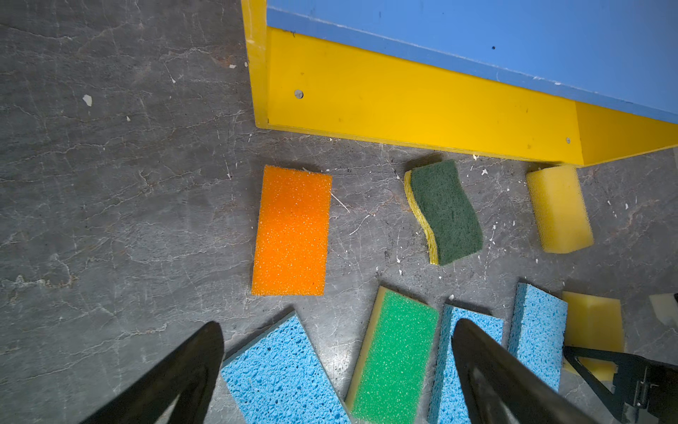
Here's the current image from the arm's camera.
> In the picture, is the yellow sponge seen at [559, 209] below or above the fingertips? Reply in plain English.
In the picture, the yellow sponge seen at [559, 209] is above the fingertips.
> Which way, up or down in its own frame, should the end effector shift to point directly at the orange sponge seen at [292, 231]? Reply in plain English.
In the gripper frame, the vertical direction toward the orange sponge seen at [292, 231] is down.
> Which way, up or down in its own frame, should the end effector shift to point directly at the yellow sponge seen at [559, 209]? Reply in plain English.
For pointing at the yellow sponge seen at [559, 209], the required vertical shift in the gripper frame is down.
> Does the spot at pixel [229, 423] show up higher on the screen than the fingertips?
No.
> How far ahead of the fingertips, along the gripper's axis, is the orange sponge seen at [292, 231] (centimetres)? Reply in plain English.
Ignoring sideways offset, the orange sponge seen at [292, 231] is ahead of the fingertips along the gripper's pointing direction by 13.2 cm.
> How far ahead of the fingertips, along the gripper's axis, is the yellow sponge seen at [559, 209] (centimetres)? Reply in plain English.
Ignoring sideways offset, the yellow sponge seen at [559, 209] is ahead of the fingertips along the gripper's pointing direction by 22.6 cm.
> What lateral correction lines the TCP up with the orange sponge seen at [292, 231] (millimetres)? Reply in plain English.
Seen from the wrist camera, the orange sponge seen at [292, 231] is offset from the fingertips by 45 mm to the left.
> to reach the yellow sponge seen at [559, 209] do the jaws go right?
yes
